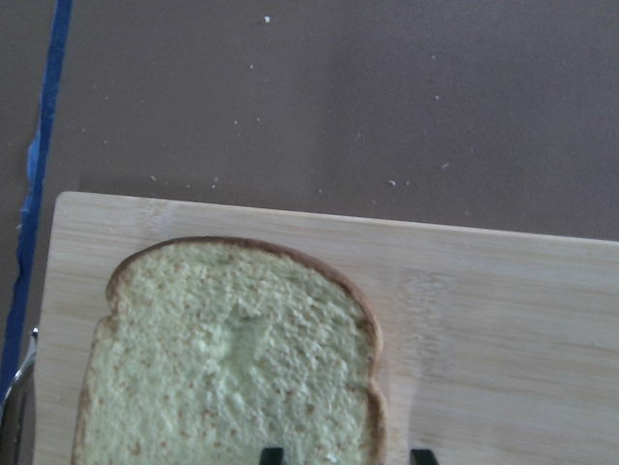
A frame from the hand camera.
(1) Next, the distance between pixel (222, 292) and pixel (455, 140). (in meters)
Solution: 0.109 m
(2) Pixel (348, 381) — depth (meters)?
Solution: 0.150 m
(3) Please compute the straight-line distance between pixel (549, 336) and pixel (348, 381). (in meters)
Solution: 0.072 m
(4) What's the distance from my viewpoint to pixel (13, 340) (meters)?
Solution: 0.220 m
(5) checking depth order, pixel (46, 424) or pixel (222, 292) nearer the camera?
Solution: pixel (222, 292)
